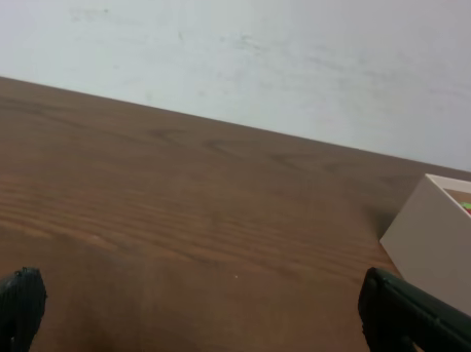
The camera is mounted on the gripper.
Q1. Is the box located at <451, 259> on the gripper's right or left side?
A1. Right, judging by the image.

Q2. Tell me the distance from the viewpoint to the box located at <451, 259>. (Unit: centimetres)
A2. Close to 30.7 cm.

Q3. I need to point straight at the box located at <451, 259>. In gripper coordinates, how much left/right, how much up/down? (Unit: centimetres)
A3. Move 23.8 cm to the right and 13.9 cm down.

